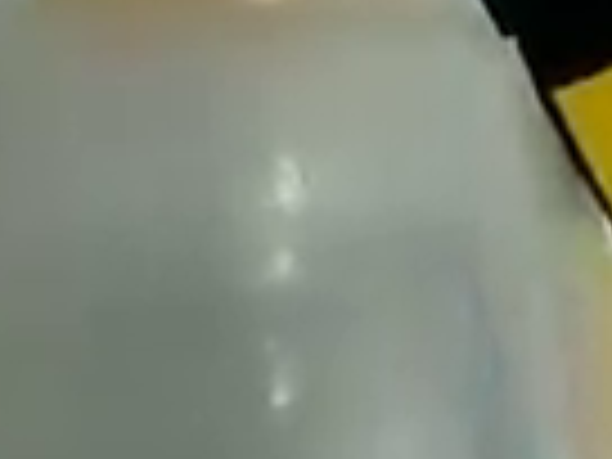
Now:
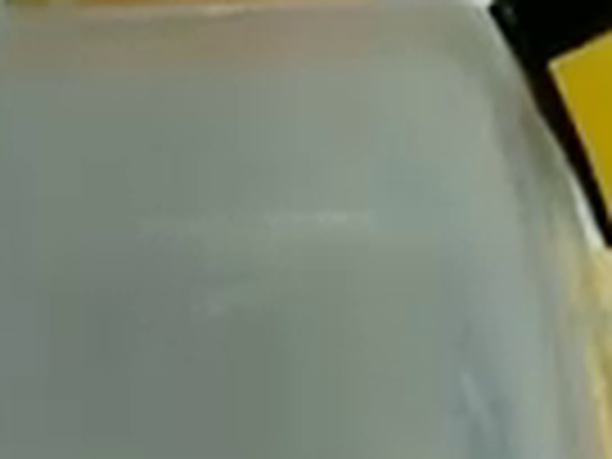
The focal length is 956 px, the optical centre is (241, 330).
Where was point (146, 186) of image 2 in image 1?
out of view
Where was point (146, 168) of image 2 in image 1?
out of view
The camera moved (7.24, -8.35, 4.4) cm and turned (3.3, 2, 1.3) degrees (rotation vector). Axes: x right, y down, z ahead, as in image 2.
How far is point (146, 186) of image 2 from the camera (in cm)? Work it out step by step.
In image 1: out of view, so can't triangulate
Estimated depth ≈ 18.4 cm
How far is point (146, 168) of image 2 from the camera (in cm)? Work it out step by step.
In image 1: out of view, so can't triangulate
Estimated depth ≈ 18.5 cm
